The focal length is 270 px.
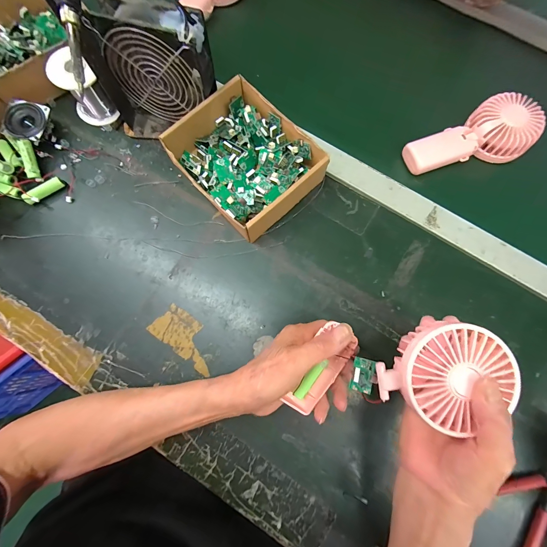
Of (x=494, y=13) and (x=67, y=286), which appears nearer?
(x=67, y=286)

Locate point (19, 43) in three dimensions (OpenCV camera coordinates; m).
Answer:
(-0.352, -0.319, 0.381)

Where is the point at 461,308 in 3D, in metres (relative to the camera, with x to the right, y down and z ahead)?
(0.235, 0.044, 0.338)

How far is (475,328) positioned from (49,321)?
45.1 centimetres

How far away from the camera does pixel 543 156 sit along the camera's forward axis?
54.8cm

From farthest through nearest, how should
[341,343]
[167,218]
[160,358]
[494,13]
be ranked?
[494,13], [167,218], [160,358], [341,343]

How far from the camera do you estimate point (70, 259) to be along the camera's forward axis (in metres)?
0.35

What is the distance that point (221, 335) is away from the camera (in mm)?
333

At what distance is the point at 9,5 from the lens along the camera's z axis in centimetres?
38.1

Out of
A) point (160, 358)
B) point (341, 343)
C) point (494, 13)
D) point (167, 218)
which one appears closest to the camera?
point (341, 343)

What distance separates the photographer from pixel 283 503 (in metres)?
0.30

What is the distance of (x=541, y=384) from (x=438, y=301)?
0.14 metres

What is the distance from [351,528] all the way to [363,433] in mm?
94

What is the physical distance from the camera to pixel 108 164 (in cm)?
37.6

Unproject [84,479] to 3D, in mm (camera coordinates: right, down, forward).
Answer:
(-242, 265, 352)

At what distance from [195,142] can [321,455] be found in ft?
1.36

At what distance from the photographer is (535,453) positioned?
0.985 feet

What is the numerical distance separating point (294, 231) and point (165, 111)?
0.784 ft

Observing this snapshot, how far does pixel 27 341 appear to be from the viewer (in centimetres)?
32.5

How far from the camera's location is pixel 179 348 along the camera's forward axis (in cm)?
32.9

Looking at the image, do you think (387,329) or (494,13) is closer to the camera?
(387,329)

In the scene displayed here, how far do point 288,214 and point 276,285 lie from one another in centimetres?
9.7

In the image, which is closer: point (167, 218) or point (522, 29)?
point (167, 218)
